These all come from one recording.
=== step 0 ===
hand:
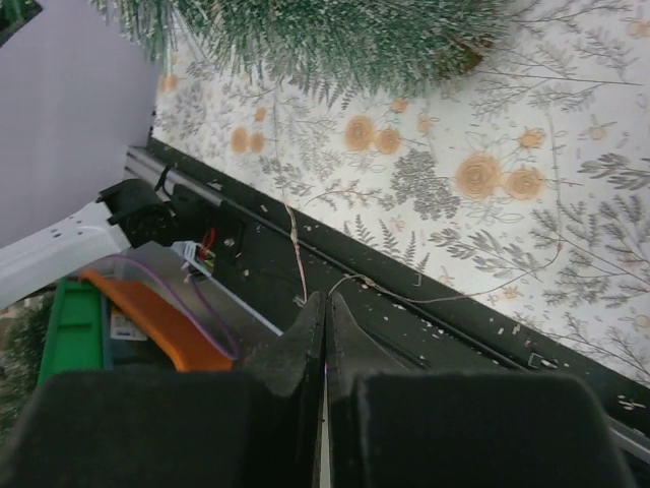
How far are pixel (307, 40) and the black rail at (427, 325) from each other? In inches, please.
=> Approximately 11in.
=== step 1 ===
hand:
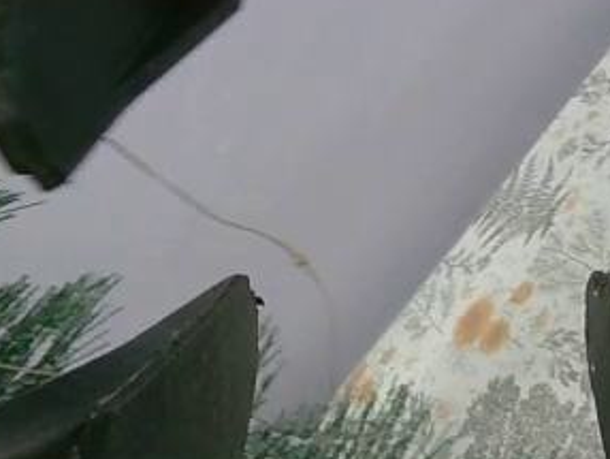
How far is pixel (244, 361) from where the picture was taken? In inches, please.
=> Approximately 6in.
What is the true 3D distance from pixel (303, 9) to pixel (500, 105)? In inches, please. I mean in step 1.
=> Approximately 8in.
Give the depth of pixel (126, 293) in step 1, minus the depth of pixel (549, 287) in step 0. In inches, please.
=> 20in.
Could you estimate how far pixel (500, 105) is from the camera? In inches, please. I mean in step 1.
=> Approximately 32in.
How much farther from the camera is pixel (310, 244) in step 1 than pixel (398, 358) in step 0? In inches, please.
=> 16in.
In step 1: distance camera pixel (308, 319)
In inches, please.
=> Approximately 34in.
